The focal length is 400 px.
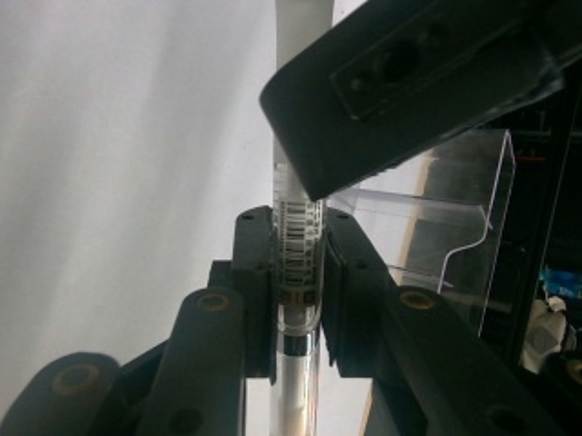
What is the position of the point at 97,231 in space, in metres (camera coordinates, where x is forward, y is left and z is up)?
(0.136, 0.070, -0.005)

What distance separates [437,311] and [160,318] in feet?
0.430

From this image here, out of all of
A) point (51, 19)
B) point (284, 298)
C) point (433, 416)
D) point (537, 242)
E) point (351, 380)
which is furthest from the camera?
point (537, 242)

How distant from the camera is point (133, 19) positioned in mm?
136

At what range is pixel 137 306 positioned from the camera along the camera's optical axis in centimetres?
15.6

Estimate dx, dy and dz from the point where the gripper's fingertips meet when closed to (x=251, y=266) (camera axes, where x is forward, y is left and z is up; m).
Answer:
(-0.035, 0.007, -0.003)

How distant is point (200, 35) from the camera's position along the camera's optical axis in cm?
16.3

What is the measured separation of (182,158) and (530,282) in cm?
100.7

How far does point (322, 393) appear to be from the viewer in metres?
0.313

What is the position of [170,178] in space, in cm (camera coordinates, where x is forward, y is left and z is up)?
(16.0, 5.0, 1.6)

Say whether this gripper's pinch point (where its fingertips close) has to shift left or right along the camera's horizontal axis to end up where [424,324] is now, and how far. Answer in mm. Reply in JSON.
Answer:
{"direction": "right", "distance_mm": 22}

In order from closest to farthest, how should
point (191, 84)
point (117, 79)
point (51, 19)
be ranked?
point (51, 19)
point (117, 79)
point (191, 84)

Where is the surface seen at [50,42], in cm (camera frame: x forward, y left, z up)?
(11.4, 7.4, 5.4)

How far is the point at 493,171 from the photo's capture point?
0.208 metres

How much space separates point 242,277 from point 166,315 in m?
0.108

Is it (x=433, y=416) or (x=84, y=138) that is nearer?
(x=433, y=416)

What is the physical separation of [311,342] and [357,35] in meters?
0.063

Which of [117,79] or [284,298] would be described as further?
[117,79]

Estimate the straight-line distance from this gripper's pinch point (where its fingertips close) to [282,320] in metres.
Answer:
0.031

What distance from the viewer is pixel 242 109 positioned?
0.629 feet

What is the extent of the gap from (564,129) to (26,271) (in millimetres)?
1201

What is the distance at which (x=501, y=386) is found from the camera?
5.3 cm

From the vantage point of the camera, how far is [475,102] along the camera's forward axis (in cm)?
6.5

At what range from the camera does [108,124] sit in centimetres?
13.4

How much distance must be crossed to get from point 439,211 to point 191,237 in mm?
132

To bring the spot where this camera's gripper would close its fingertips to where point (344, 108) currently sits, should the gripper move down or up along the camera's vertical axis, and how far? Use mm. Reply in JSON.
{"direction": "up", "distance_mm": 22}
